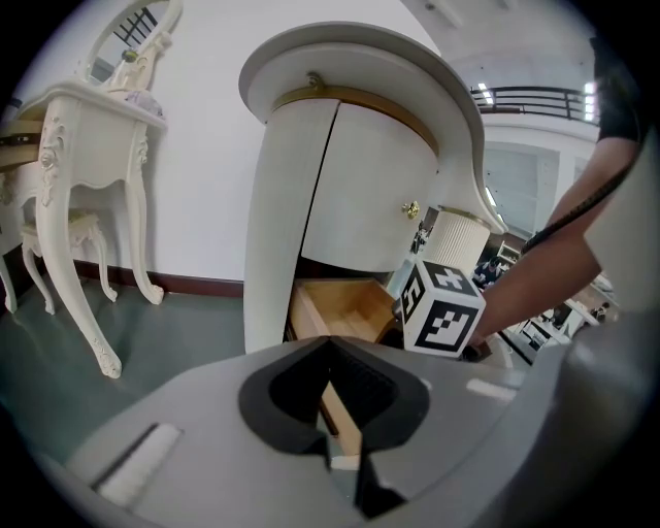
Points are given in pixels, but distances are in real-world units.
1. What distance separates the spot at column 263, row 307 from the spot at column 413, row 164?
35.9 cm.
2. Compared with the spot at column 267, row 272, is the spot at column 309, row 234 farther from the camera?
No.
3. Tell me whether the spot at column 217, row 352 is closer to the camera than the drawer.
No.
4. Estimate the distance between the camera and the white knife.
Not in this picture.
